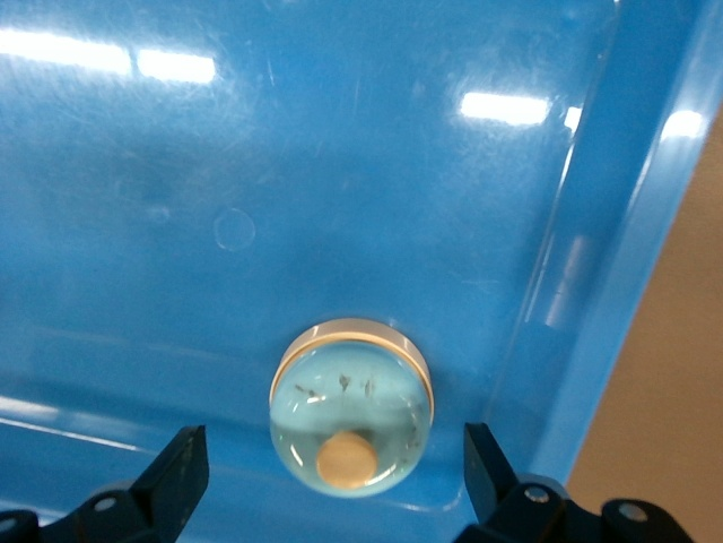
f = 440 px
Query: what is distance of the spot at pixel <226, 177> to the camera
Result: It's about 16.0 cm away.
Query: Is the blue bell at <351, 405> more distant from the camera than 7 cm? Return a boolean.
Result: true
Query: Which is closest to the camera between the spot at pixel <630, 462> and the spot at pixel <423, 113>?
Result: The spot at pixel <423, 113> is closest.
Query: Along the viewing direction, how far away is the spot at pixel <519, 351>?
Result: Roughly 16.8 cm.
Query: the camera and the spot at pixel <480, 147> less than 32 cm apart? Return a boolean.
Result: true
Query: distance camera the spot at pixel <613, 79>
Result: Around 13.9 cm.
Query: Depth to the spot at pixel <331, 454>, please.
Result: Around 14.0 cm.
